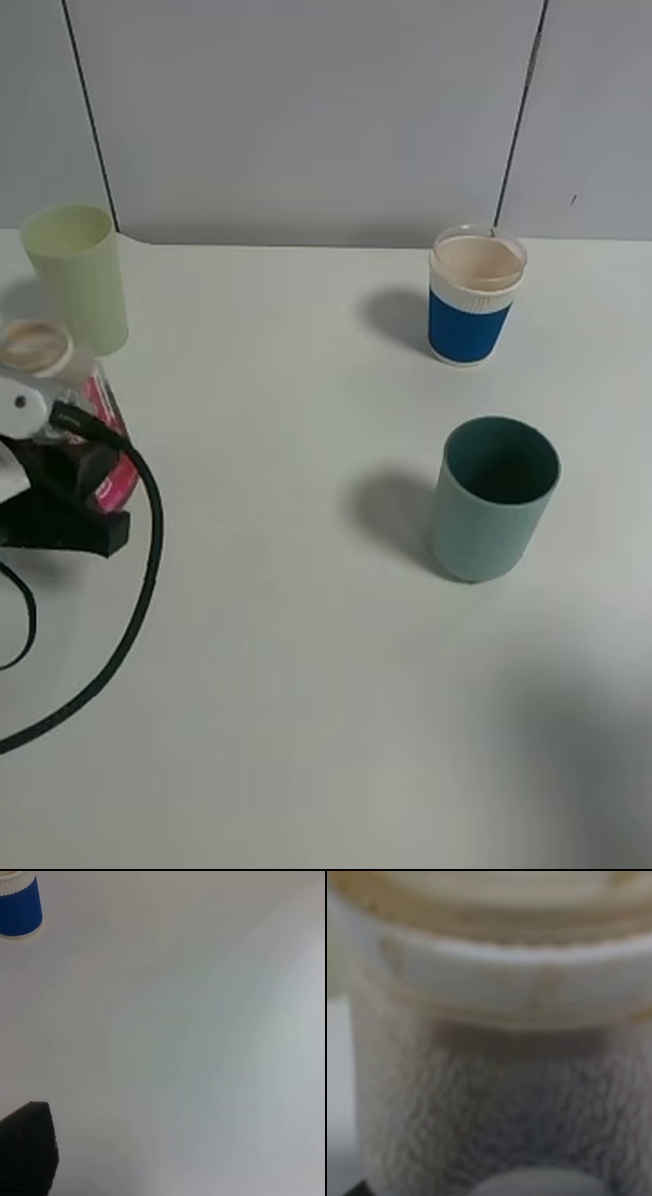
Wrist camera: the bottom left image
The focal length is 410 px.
Seen from the wrist camera, the blue-banded cup at <17, 905> is offset from the fingertips by 184 mm left.
In image space, the end effector points at the blue-banded cup at <17, 905> after moving up.
Along the gripper's pointing direction, the blue-banded cup at <17, 905> lies ahead of the fingertips by 295 mm.
